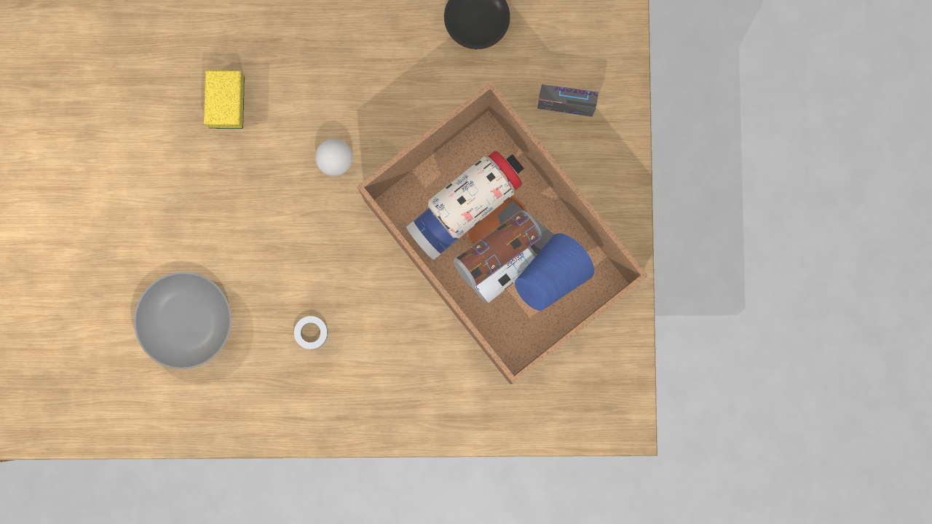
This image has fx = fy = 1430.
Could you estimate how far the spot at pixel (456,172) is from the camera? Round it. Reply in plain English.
233 centimeters from the camera.
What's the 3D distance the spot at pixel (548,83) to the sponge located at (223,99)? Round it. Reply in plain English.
Just about 53 centimeters.
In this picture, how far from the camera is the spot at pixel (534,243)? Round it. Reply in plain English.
Its depth is about 217 centimeters.
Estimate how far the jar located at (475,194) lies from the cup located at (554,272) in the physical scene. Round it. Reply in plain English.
I get 17 centimeters.
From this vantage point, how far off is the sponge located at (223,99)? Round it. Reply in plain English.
The depth is 230 centimeters.
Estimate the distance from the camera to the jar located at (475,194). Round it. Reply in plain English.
The depth is 215 centimeters.
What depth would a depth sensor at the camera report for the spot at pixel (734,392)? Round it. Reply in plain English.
Approximately 309 centimeters.
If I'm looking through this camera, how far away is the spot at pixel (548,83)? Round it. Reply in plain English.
Somewhere near 235 centimeters.
